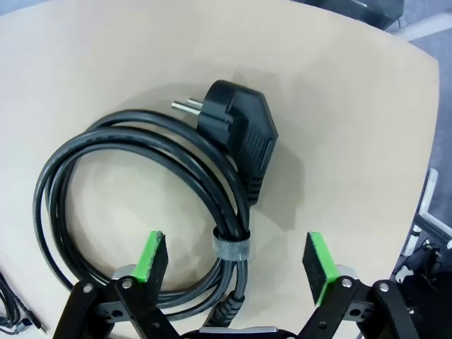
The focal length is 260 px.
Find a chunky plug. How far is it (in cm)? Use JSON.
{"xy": [234, 116], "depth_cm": 11.8}
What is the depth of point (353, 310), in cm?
8.9
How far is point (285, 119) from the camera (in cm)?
14.6
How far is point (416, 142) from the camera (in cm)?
14.6
